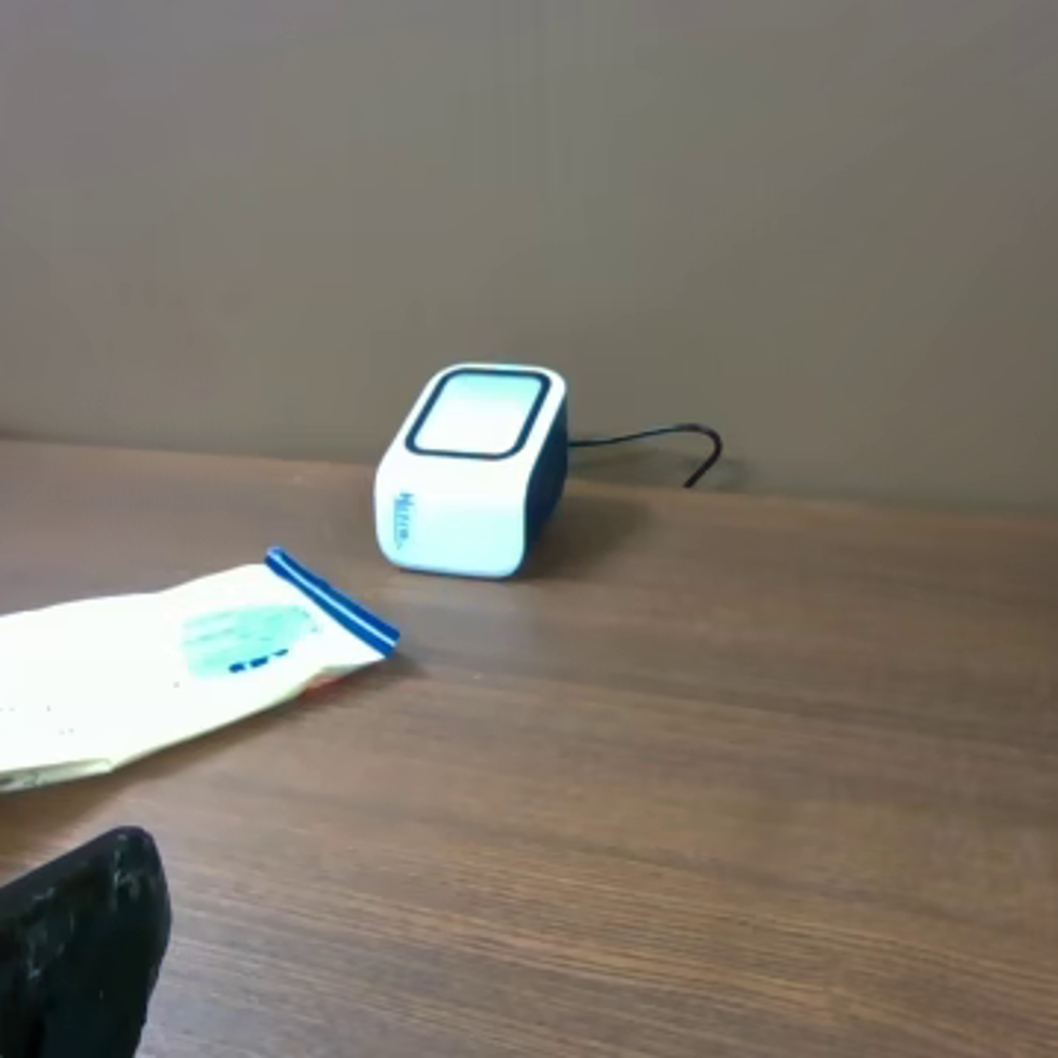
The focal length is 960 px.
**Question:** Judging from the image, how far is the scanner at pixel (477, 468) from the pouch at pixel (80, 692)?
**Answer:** Roughly 8.5 inches.

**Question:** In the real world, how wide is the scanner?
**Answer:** Roughly 4.1 inches.

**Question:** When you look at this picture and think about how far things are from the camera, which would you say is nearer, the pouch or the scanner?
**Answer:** The pouch.

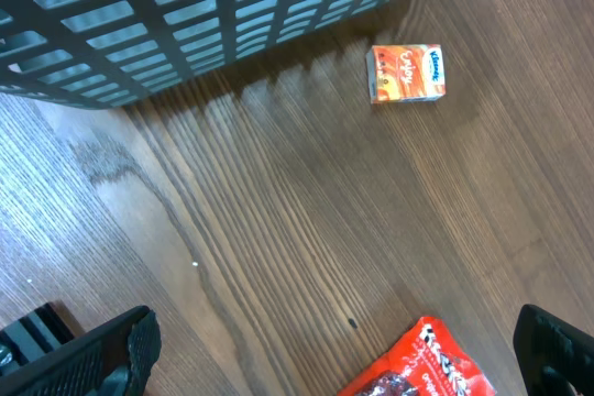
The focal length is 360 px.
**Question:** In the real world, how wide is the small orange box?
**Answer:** Roughly 2.1 inches.

